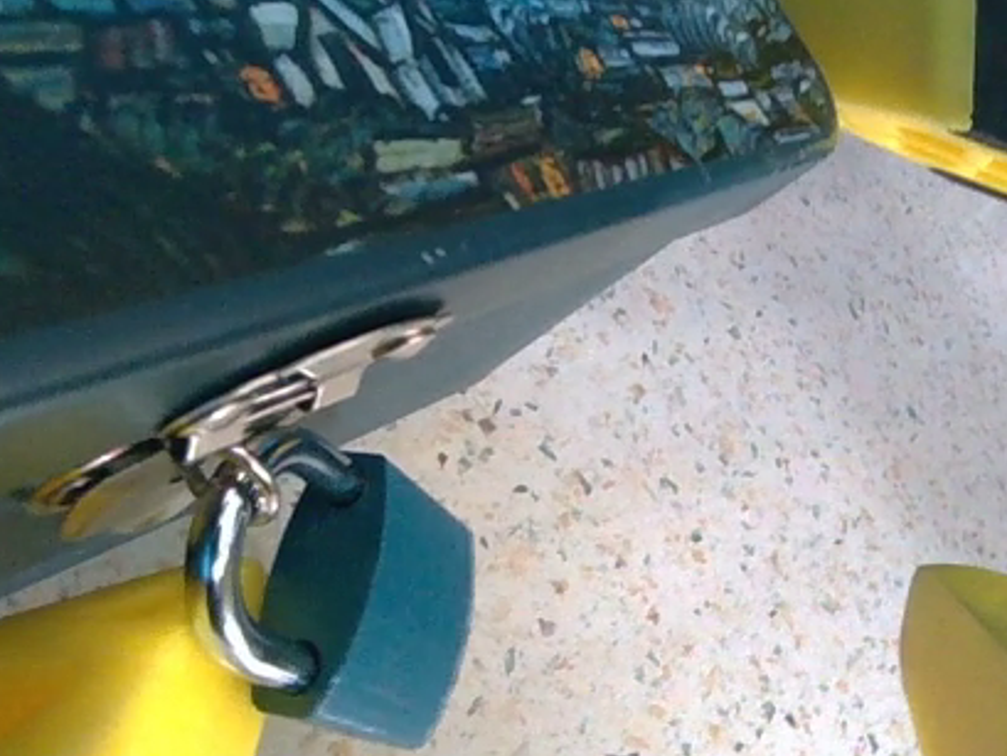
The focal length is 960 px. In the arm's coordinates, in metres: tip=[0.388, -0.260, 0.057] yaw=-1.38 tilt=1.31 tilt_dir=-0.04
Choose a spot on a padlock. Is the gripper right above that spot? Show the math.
Padlock: at (365, 594)
Where the gripper would land: (348, 721)
Gap right in the picture ≈ -0.022 m
Gap up in the picture ≈ -0.004 m
Picture right, in the arm's axes = (cos(yaw), sin(yaw)) = (cos(-1.38), sin(-1.38)) = (0.190, -0.982)
Picture up, in the arm's axes = (-sin(yaw), cos(yaw)) = (0.982, 0.190)
Move = gap right × picture right + gap up × picture up = -0.022 × (0.190, -0.982) + (-0.004) × (0.982, 0.190) = (-0.008, 0.021) m
Target = tip + move = (0.388, -0.260) + (-0.008, 0.021) = (0.380, -0.239) m
Length of the move = √((-0.008)² + 0.021²) = 0.022 m
Lined up (within 0.02 m)? 0.022 ≥ 0.02, so no
